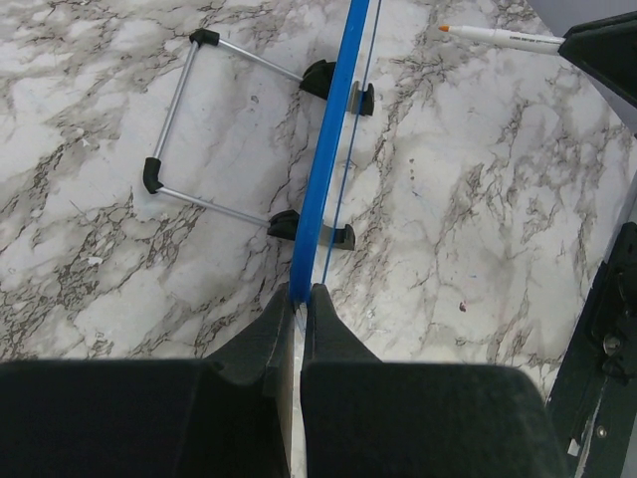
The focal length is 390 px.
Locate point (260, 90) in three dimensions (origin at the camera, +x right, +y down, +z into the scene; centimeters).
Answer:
(-5.4, -13.6, 34.4)

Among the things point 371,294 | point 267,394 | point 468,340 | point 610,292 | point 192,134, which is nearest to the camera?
point 267,394

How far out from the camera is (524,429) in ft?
0.103

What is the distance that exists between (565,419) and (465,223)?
23.0cm

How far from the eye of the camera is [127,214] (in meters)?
0.277

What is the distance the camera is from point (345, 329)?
101 millimetres

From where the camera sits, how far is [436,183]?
404 mm

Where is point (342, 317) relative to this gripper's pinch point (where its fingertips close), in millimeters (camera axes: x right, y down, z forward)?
(24, 43, 178)

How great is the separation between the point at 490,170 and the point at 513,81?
15.0cm

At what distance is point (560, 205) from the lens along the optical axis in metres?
0.481

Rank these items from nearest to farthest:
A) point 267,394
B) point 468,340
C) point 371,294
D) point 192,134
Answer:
1. point 267,394
2. point 192,134
3. point 371,294
4. point 468,340

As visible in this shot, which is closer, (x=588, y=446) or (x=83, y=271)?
(x=83, y=271)

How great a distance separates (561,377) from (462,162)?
0.255 meters

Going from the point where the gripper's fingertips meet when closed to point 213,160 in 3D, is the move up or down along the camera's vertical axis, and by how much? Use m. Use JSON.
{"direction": "up", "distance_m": 0.085}

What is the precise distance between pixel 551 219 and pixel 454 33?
12.00 inches

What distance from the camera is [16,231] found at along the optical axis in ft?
0.812

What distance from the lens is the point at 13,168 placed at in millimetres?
255

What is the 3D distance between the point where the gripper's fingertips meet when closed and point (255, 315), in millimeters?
159

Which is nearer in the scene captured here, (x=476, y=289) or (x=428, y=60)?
(x=476, y=289)

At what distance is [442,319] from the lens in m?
0.368

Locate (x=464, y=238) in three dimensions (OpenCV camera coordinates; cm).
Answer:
(14.7, -0.5, 40.2)

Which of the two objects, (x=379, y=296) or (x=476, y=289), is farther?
(x=476, y=289)

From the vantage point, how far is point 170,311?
0.274m

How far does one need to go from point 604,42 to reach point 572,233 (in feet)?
1.008

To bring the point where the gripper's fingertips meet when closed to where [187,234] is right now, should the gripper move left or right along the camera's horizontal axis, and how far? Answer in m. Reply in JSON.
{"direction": "left", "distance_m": 0.093}

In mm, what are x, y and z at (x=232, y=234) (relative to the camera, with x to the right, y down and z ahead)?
(-70, -7, 304)

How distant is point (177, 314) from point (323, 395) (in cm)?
26.4
